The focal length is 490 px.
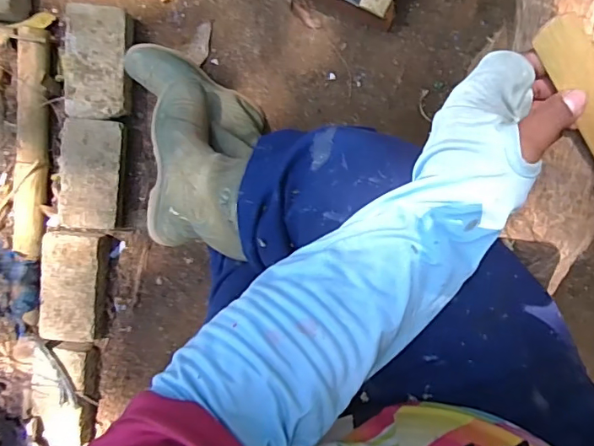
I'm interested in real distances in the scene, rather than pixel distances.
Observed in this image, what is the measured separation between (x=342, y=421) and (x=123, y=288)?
81.9 centimetres

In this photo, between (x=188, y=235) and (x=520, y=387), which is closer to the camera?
(x=520, y=387)

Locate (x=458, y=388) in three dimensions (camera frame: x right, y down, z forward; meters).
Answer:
(0.122, 0.124, 0.365)

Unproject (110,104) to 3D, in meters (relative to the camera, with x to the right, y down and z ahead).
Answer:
(-0.356, -0.229, 0.980)

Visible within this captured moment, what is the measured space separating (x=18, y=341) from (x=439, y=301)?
1.03 m

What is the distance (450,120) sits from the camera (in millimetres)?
316

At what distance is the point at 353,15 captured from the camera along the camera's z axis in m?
0.94

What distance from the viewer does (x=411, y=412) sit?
0.34 metres

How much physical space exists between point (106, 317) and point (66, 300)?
8.5 centimetres

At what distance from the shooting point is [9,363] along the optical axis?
1.09 m

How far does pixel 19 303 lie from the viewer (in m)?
1.06

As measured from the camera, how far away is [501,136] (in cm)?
29.7

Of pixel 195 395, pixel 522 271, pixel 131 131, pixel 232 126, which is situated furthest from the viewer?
pixel 131 131

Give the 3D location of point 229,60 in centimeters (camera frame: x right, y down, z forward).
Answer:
(-13.3, -33.1, 101.0)

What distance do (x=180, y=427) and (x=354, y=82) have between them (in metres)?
0.81

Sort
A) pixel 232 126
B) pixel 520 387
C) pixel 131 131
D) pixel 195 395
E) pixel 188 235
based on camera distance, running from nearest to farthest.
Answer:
pixel 195 395, pixel 520 387, pixel 188 235, pixel 232 126, pixel 131 131

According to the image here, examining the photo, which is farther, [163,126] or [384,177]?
[163,126]

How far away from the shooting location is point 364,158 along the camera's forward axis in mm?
422

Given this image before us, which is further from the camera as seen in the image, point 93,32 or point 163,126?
point 93,32

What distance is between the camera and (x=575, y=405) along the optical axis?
37.2 centimetres

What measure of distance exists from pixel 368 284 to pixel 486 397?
13.9cm

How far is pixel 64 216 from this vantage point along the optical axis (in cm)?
99.8

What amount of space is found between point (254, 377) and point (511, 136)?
0.21m
